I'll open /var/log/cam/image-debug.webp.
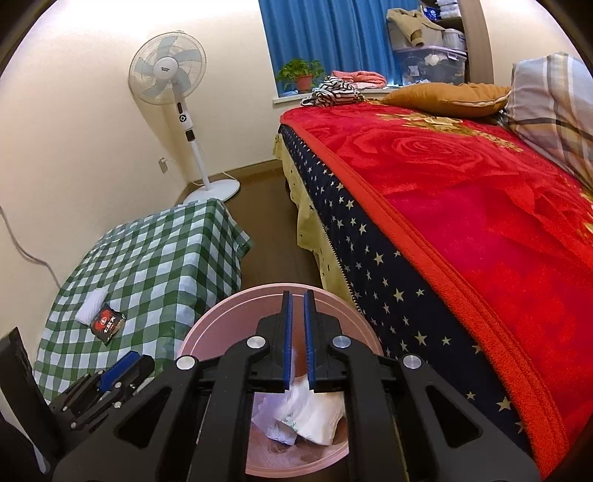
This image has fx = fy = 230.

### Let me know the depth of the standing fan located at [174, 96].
37.6 in

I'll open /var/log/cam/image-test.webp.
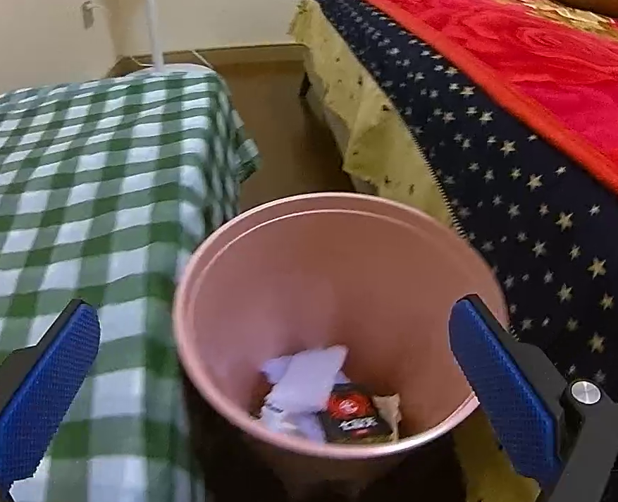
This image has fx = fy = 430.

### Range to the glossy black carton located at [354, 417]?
16.2 in

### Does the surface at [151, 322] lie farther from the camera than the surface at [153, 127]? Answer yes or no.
No

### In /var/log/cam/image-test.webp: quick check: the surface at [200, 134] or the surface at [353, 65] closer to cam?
The surface at [200, 134]

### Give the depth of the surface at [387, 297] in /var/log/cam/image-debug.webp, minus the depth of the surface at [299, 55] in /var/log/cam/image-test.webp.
-57.4 in

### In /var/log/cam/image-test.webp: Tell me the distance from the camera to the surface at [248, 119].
50.8 in

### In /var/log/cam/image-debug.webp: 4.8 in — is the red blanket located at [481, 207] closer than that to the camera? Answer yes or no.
No

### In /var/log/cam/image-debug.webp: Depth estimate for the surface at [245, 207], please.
50.1 in

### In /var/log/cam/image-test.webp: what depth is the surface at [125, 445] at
8.3 in

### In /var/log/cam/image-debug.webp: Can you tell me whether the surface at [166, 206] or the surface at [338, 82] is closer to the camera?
The surface at [338, 82]

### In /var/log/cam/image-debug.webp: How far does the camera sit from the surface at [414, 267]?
5.8 in

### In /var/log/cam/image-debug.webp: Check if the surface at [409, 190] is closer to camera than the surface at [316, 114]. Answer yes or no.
Yes

